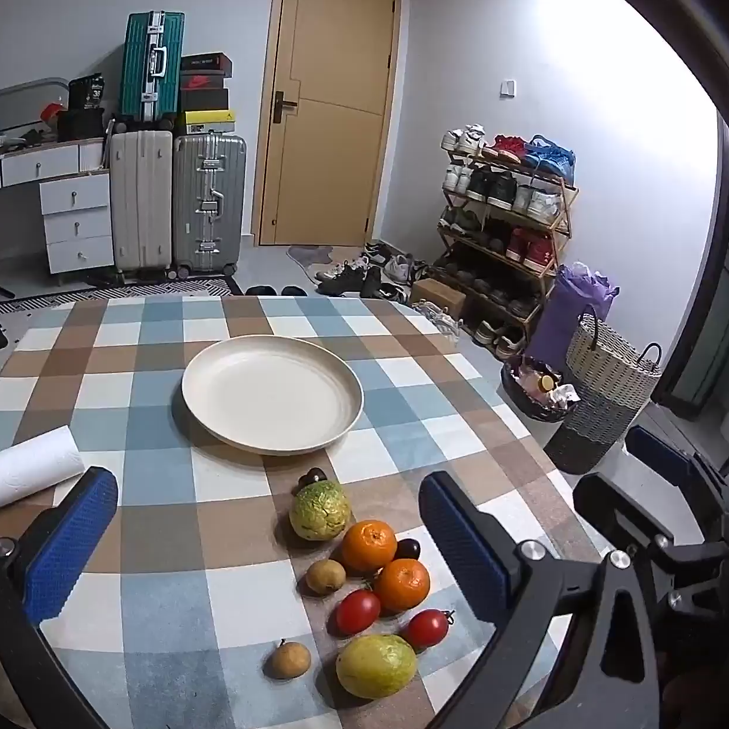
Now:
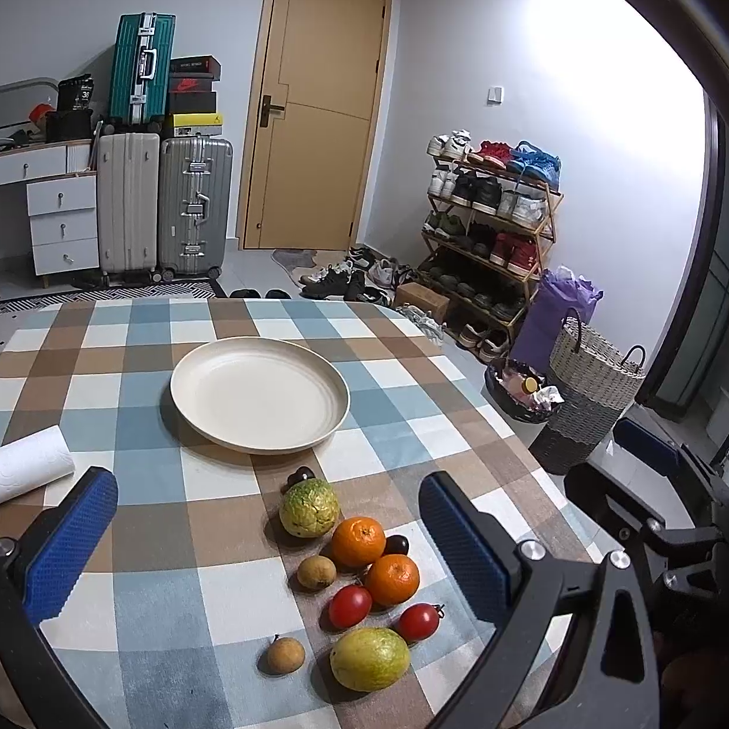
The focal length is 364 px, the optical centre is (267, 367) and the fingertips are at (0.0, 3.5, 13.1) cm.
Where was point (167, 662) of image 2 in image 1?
[172, 665]
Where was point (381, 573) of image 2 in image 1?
[391, 578]
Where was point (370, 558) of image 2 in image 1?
[380, 562]
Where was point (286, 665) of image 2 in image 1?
[291, 670]
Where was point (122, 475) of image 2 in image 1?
[131, 476]
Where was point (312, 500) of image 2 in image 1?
[322, 502]
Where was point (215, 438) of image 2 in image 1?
[226, 438]
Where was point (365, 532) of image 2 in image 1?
[376, 536]
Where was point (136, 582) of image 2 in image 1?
[143, 584]
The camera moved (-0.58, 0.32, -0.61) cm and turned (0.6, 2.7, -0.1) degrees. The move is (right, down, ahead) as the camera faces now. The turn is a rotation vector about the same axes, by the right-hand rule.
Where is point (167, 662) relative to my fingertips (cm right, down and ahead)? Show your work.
Match in image 1: (172, 665)
Lens distortion: noticeable, but triangulation still works here
With the camera's turn undone = (172, 665) rotated by (-0.6, -2.7, 0.1) degrees = (152, 675)
Disparity in x = 152 - 167 = -15 px
Pixels from centre = 152 - 267 = -115 px
Depth = (focal length · move right - pixels from centre · move ahead) / disparity = (364 · (-0.58) - (-115) · (-0.61)) / (-15) = (-211.12 - 70.15) / (-15) = -281.27 / (-15) = 18.8 cm
Right of the camera ≈ -7.1 cm
Down from the camera ≈ 21.1 cm
From the fingertips = (right, down, depth) - fingertips = (-7.1, 21.1, 18.8) - (0.0, 3.5, 13.1) = (-7.1, 17.6, 5.7) cm
Between the fingers? no
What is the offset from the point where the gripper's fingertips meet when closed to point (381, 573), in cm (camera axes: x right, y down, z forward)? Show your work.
Match in image 1: (391, 578)
Lens distortion: too large to triangulate
Estimated depth ≈ 24.9 cm
Right of the camera ≈ 9.2 cm
Down from the camera ≈ 16.7 cm
From the fingertips = (right, down, depth) - fingertips = (9.2, 16.7, 24.9) - (0.0, 3.5, 13.1) = (9.2, 13.2, 11.8) cm
Between the fingers? no
